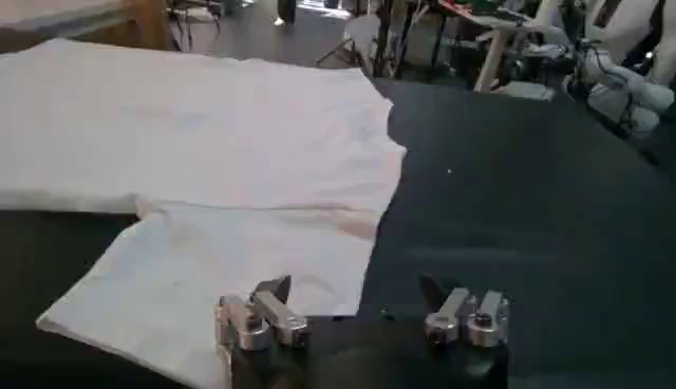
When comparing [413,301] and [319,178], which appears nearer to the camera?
[413,301]

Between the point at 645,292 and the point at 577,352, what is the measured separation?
0.112 meters

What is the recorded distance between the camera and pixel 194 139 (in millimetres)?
423

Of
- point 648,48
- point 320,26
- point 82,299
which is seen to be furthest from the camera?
point 320,26

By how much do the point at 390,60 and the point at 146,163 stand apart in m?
2.584

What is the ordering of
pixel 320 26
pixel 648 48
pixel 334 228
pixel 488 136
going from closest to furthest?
pixel 334 228 → pixel 488 136 → pixel 648 48 → pixel 320 26

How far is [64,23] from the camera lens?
85.8cm

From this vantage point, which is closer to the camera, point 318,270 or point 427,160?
point 318,270

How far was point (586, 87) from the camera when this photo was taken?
1.590 metres

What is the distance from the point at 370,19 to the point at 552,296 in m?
3.395

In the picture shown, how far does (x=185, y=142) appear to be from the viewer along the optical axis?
1.358 ft

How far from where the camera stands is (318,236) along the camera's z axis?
307 millimetres

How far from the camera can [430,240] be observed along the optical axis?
1.052 feet

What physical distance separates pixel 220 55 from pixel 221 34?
2.774 ft

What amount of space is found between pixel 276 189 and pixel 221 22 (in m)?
4.865

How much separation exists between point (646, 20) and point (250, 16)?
4729 mm

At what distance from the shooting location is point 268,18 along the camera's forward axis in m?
4.917

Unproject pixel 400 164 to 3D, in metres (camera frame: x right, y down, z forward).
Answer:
(0.072, -0.044, 0.424)

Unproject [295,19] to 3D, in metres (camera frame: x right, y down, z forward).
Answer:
(-0.674, -2.625, 5.041)

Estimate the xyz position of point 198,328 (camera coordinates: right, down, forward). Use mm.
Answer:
(-94, 83, 227)

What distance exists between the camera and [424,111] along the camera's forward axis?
57.0 cm

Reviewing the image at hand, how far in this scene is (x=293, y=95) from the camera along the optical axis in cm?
56.0
